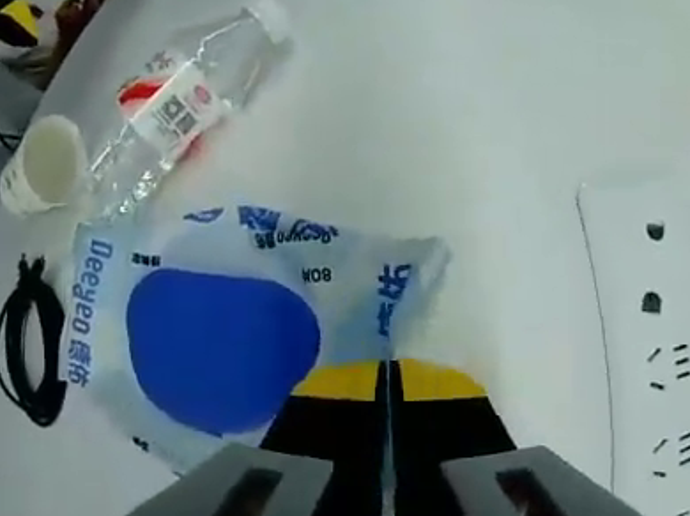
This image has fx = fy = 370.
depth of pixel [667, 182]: 0.127 meters
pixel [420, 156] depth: 0.170 meters
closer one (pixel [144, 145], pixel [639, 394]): pixel [639, 394]
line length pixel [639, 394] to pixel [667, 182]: 0.102 meters
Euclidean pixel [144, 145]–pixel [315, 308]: 0.134 meters
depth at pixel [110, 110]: 0.273 meters
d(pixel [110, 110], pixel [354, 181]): 0.259 meters
